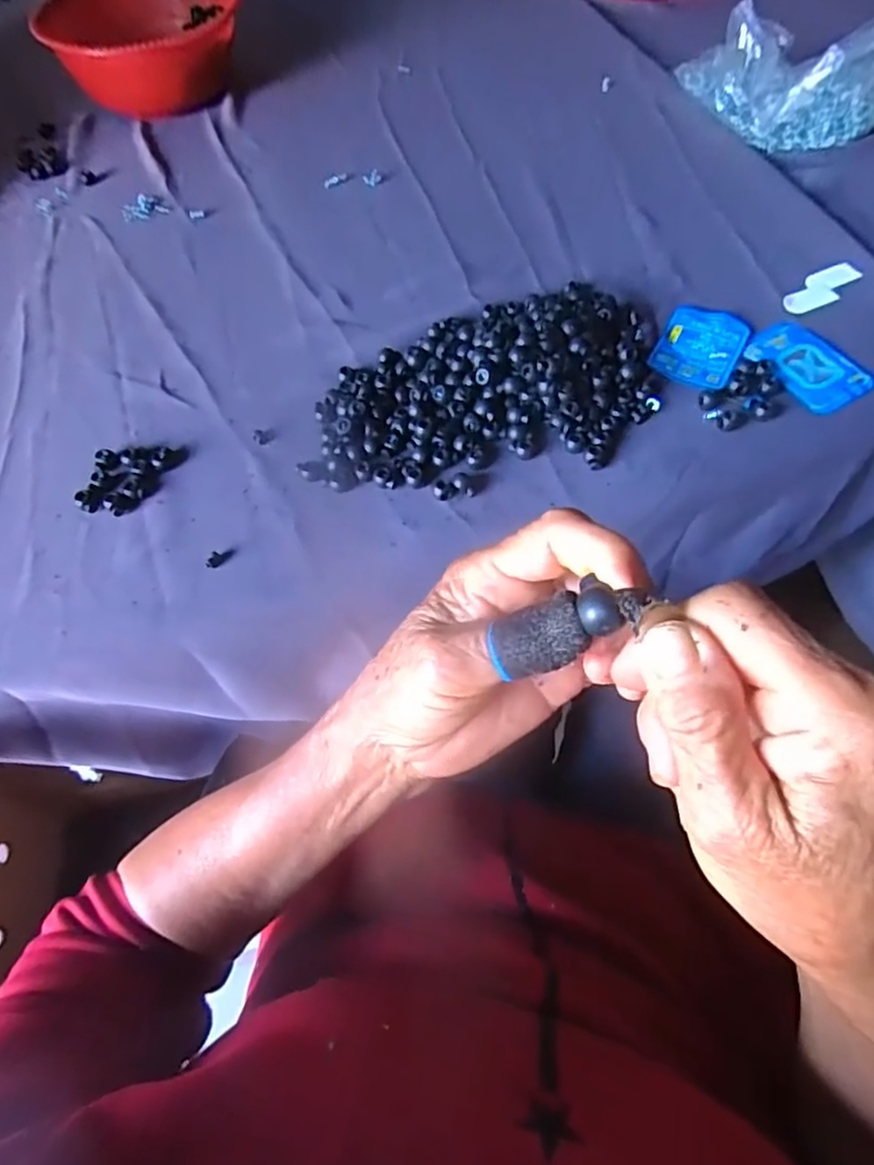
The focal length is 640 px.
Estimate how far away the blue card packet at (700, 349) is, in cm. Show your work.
Endpoints: (718, 311), (681, 385)
True span ≈ 7.1 cm
Apparent span = sqrt((718 - 681)^2 + (385 - 311)^2) = 83 px
Depth = focal length * true span / apparent span = 640 * 7.1 / 83 = 54.7 cm
